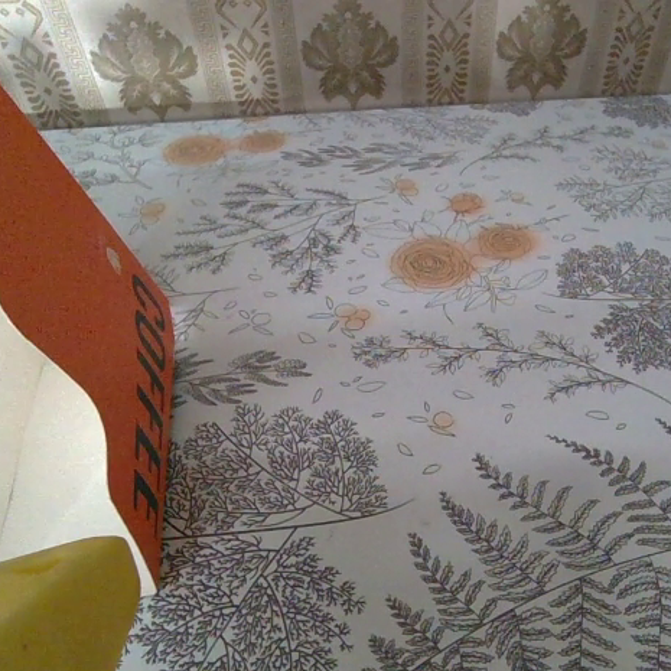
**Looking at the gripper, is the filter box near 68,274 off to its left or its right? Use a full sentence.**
To reach the filter box near 68,274, the hand has to go left.

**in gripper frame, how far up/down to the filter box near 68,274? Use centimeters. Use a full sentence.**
For the arm to point straight at the filter box near 68,274, its up/down shift in the end effector's frame is 2.4 cm up.

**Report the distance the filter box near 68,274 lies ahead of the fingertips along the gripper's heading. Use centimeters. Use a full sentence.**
The forward offset of the filter box near 68,274 from the gripper's fingertips along the tool axis is 8.1 cm.

